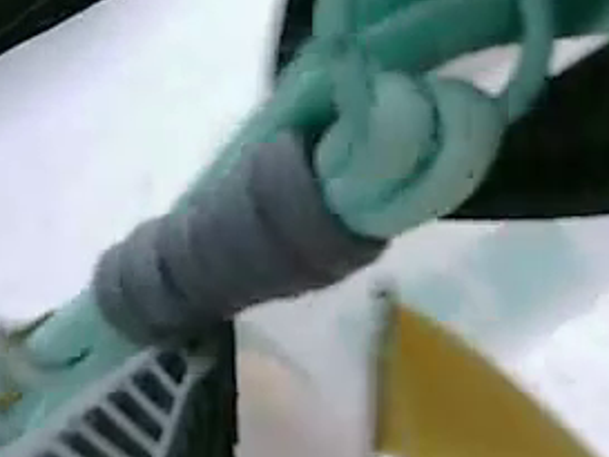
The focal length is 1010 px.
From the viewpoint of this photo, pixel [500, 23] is 10.4 centimetres away.
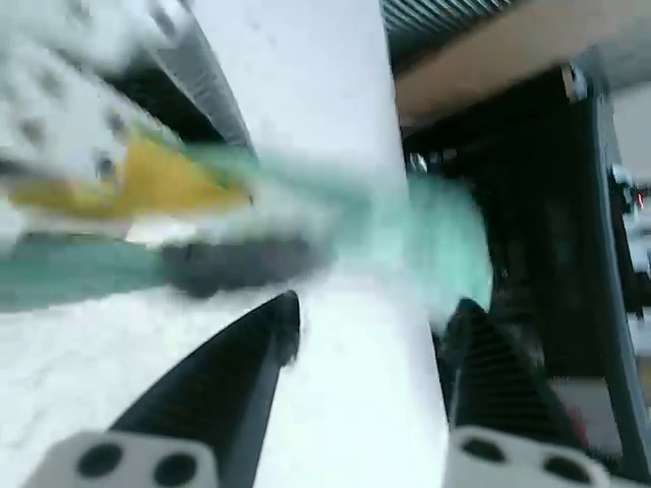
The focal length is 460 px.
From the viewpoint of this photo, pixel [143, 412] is 9.0 centimetres away.
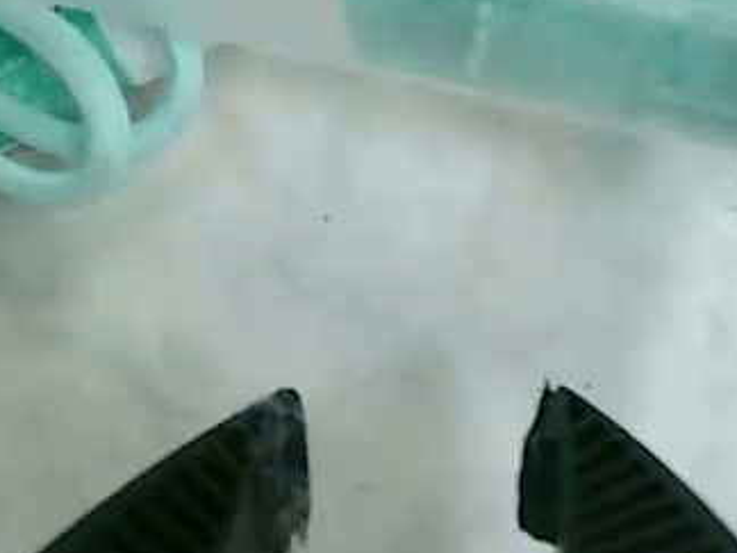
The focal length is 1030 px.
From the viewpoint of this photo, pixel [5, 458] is 16.0 centimetres away.
